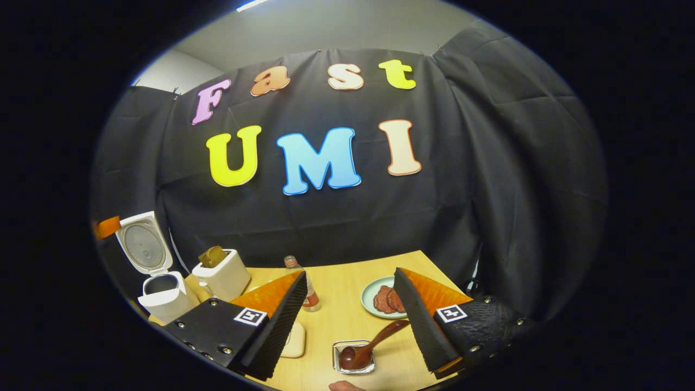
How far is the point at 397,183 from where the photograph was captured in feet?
2.49

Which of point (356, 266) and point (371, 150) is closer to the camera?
point (356, 266)

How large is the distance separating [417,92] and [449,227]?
0.83 metres

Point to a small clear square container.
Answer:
(339, 365)

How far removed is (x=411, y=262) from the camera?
60.2 centimetres

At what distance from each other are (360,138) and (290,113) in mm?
362

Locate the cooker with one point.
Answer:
(163, 295)

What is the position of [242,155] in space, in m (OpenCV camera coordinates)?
(-0.497, -0.230, 0.685)

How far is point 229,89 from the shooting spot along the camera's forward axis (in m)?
0.62

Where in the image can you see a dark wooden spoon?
[372,345]

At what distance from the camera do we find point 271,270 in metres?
0.66

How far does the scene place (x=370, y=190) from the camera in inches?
29.81

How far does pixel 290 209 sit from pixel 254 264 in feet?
1.31

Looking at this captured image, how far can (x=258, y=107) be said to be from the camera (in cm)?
67.0

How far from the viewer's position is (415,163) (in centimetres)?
75.6

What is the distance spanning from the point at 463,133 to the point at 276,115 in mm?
957

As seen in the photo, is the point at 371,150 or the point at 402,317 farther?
the point at 371,150

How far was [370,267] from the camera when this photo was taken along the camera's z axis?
0.62m

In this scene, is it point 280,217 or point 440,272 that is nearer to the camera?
point 440,272

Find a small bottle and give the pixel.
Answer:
[310, 295]

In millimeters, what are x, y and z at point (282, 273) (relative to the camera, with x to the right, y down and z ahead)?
(-280, 360, 628)
